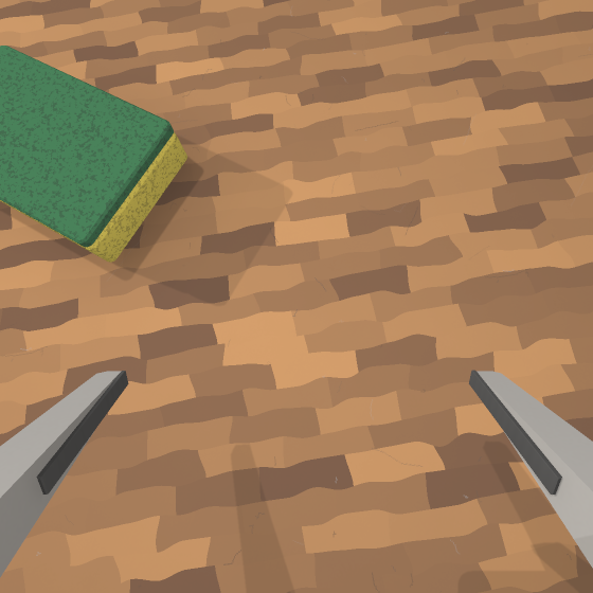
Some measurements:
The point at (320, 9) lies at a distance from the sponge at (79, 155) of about 6.3 inches.
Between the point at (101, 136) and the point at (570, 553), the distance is 10.1 inches.
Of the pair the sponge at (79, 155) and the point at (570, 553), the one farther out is the sponge at (79, 155).
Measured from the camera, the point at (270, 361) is 6.2 inches away.
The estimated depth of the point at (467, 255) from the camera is 6.5 inches.
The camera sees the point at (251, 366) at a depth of 6.1 inches.
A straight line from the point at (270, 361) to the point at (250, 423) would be 1.1 inches long.
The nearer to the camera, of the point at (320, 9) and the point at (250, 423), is the point at (250, 423).
